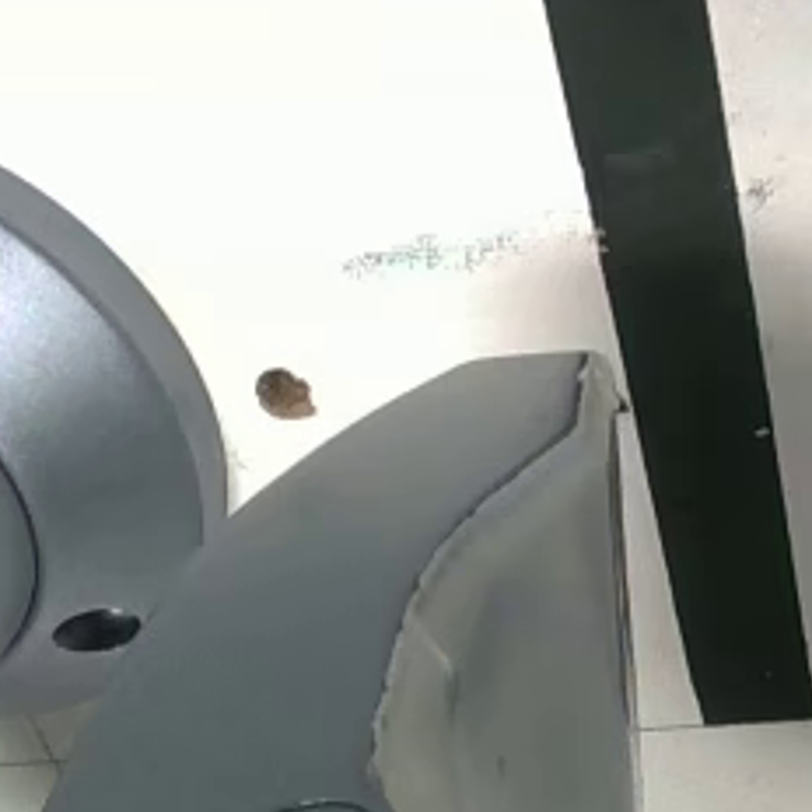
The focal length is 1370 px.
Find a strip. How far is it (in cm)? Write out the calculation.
Position in the image: (656, 229)
Opposite edges: (600, 250), (739, 227)
Size in the image = √((739 - 600)² + (250 - 227)²) = 141 px
True size ≈ 1.9 cm
Distance from the camera = focal length × true size / size in the image = 1370 × 1.9 / 141 = 18.5 cm
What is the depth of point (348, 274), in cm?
19.5
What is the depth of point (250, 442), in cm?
21.3
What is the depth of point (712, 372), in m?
0.197
